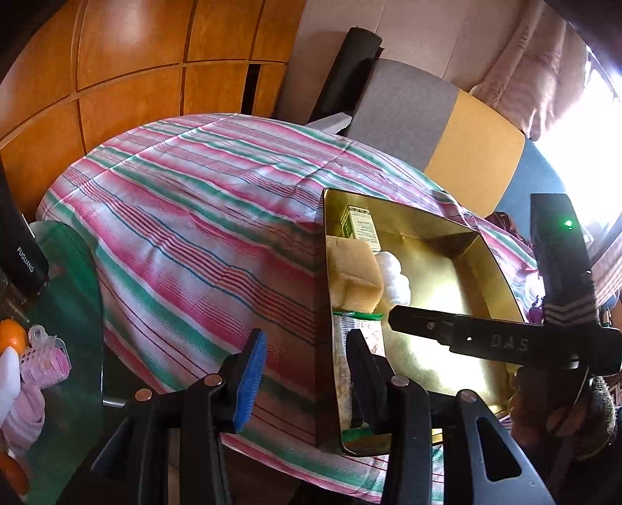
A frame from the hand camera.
**Question:** Compute the depth of the green-and-white carton at (360, 229) in camera coordinates. Roughly is fine.
**Answer:** 27 cm

**Question:** What's the z-distance of the tan block at (352, 272) from the camera? Roughly is fine.
**Answer:** 19 cm

**Question:** The white cotton wad at (395, 276) is how far from the camera? Roughly is fine.
**Answer:** 22 cm

**Question:** How far from the camera would you say the gold tin at (447, 241) is? Roughly is fine.
**Answer:** 33 cm

**Question:** What's the camera depth reading for the striped cloth at (194, 214)? Roughly is fine.
**Answer:** 27 cm

**Question:** Could you check which is nearer to the camera, the point at (424, 188) or the point at (458, 177)?
**Answer:** the point at (424, 188)

**Question:** How far does the camera sit from the point at (247, 302)? Roughly is fine.
**Answer:** 21 cm

